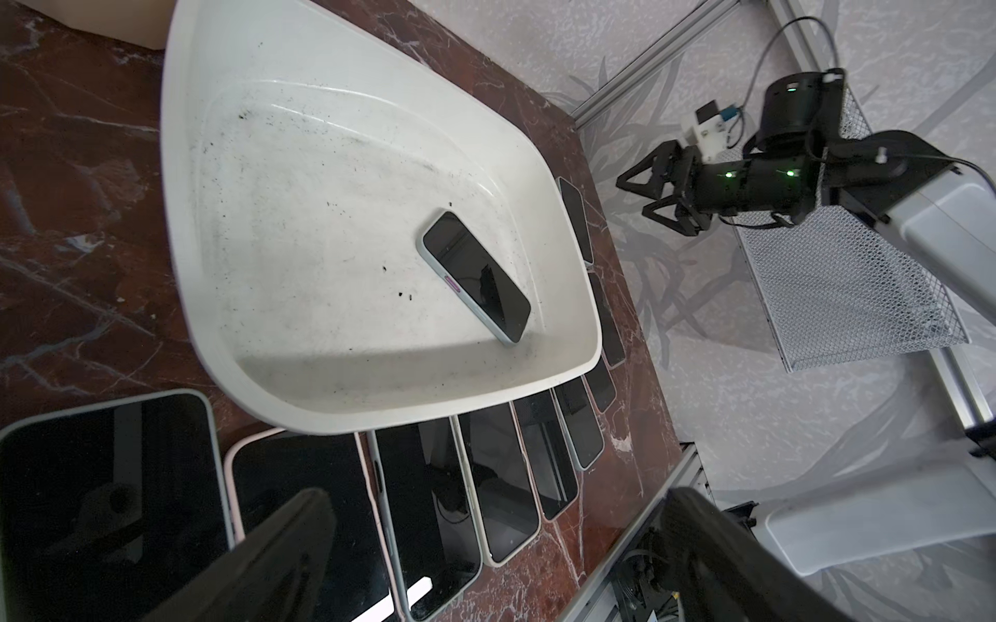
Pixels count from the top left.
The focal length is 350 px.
In this image, is the dark phone at <493, 448> less than 50 centimeters from the tips of the fingers? -> Yes
